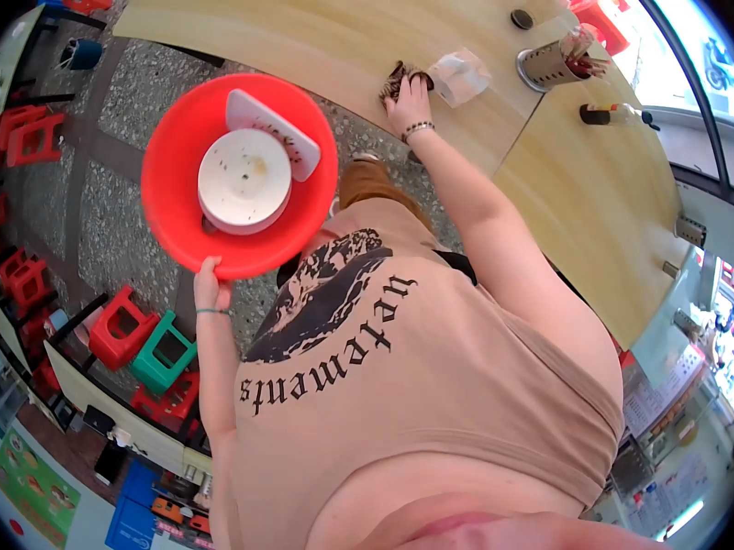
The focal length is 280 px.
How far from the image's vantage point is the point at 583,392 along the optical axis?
0.410 ft

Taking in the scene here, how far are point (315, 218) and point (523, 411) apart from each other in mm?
395

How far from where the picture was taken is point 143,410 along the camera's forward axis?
5.549ft

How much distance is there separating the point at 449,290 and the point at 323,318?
4.38 inches

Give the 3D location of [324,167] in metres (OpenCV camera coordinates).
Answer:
(-0.069, -0.176, 0.435)

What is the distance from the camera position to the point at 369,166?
2.440 feet

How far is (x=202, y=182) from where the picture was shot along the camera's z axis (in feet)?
1.419

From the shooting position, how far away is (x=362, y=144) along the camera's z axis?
1186 millimetres

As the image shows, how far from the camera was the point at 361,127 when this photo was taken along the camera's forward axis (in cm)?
115.5

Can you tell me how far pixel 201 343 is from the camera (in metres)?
0.375

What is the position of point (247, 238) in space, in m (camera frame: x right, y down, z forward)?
(-0.229, -0.071, 0.504)

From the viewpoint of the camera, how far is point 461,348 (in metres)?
0.181

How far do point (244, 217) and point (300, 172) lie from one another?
0.455 feet

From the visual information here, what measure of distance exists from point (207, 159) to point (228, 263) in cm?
20.0

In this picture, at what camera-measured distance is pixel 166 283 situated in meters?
1.429

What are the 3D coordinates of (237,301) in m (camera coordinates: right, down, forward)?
(-0.727, 0.147, 1.471)

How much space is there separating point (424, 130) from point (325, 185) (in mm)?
189

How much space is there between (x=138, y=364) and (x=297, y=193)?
5.083ft
